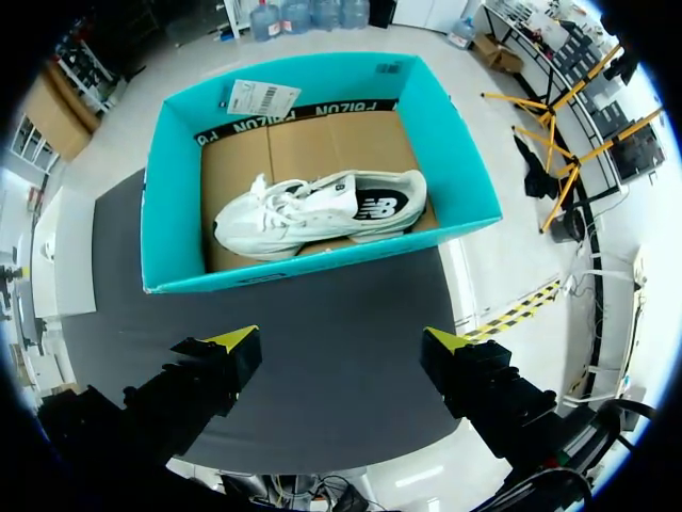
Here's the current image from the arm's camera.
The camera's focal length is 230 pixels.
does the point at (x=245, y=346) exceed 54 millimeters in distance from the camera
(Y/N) Y
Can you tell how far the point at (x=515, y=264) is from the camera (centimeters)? 118.2
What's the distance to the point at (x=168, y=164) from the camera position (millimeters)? 234
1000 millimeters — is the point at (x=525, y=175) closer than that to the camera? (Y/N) N
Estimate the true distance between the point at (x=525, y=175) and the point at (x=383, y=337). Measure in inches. 73.2
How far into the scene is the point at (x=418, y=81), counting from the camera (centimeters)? 27.0
